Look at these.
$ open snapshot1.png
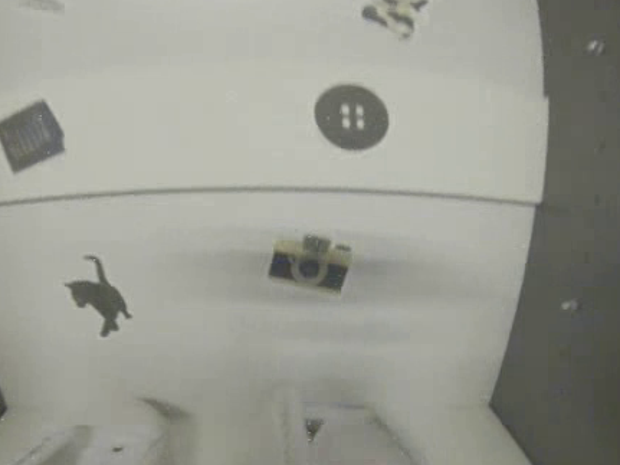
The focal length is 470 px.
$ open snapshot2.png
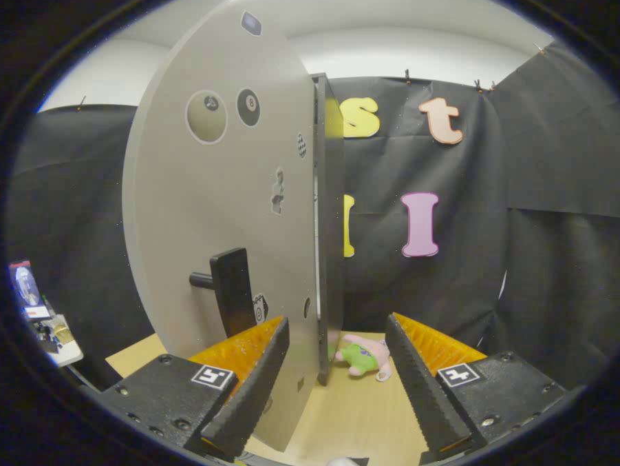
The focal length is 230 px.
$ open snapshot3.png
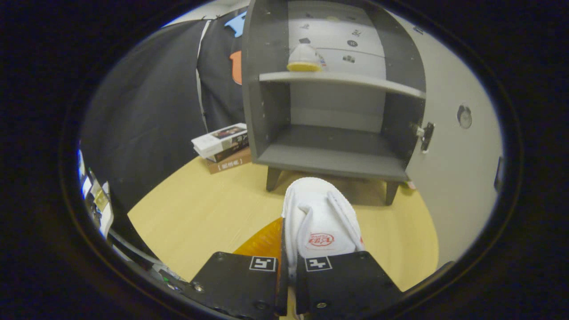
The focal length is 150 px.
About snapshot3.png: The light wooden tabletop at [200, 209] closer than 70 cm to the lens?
yep

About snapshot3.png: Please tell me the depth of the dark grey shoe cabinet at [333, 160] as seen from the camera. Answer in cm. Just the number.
28.1

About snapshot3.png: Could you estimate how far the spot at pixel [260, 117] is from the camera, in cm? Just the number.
29.3

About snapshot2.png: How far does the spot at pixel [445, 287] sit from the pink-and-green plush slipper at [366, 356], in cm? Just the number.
54.9

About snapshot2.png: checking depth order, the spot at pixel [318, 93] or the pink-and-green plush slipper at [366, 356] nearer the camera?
spot at pixel [318, 93]

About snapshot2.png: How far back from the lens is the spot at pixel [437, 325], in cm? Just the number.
88.5

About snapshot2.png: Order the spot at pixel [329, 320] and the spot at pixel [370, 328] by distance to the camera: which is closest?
spot at pixel [329, 320]

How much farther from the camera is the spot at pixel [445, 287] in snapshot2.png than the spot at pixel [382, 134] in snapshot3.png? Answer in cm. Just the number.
46.2

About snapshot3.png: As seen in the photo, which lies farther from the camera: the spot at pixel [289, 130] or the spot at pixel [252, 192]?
spot at pixel [289, 130]

